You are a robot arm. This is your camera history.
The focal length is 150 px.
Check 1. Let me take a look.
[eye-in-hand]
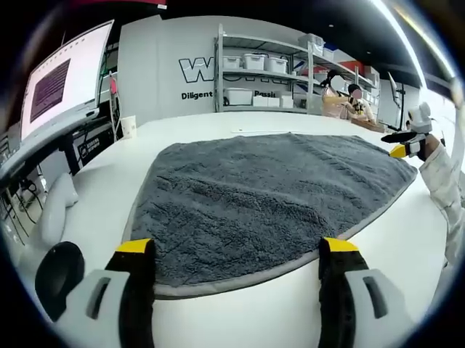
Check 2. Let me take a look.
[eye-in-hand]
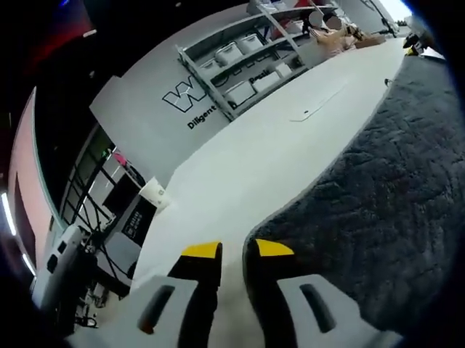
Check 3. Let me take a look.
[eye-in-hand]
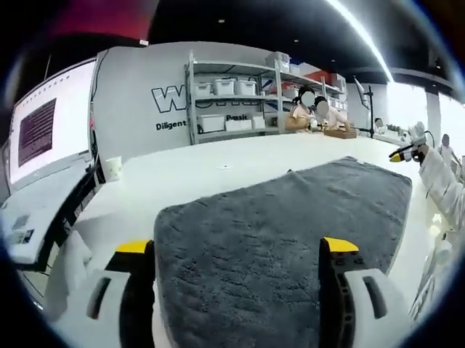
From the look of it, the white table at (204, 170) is 49.8 cm from the camera.
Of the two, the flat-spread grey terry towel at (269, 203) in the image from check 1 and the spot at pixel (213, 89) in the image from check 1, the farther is the spot at pixel (213, 89) in the image from check 1.
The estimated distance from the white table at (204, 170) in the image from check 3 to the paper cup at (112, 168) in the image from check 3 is 36.8 cm.
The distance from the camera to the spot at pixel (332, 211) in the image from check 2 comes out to 9.3 cm.
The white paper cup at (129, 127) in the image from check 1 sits 47.1 cm from the camera.
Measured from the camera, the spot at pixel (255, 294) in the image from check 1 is 7.9 cm away.
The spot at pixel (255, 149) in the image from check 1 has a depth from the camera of 30.3 cm.
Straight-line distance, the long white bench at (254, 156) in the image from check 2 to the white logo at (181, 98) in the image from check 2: 240.6 cm.
